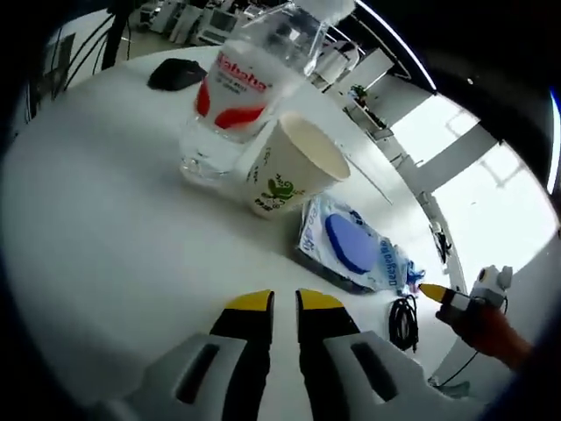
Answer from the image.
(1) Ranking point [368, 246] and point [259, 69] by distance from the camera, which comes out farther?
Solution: point [368, 246]
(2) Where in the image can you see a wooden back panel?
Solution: no wooden back panel visible
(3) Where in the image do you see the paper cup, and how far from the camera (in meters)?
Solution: [292, 167], 0.122 m
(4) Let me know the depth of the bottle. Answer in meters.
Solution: around 0.087 m
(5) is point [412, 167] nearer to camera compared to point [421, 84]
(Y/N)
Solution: Y
